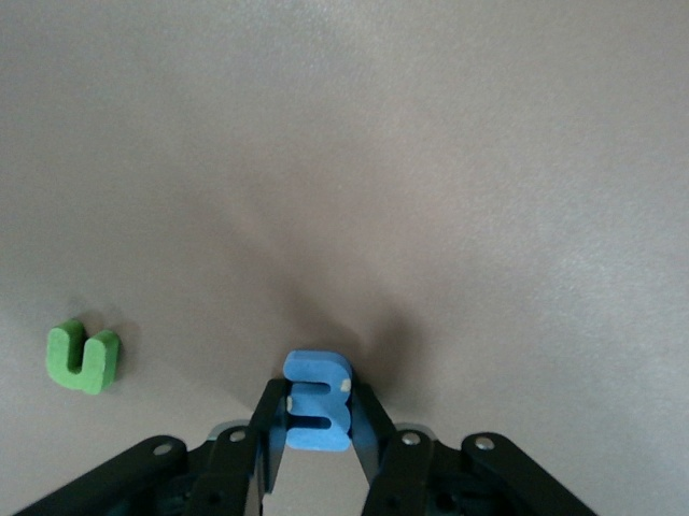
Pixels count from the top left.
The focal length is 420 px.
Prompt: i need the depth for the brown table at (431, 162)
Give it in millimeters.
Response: about 132 mm

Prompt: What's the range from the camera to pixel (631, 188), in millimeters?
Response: about 128 mm

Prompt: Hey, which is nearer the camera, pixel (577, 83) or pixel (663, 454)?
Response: pixel (577, 83)

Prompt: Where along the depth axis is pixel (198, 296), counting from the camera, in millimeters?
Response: about 151 mm

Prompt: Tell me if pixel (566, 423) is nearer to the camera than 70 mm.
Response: no

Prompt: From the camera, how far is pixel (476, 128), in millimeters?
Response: about 129 mm

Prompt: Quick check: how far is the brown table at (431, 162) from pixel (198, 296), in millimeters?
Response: about 93 mm

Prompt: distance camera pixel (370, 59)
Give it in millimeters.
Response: about 127 mm

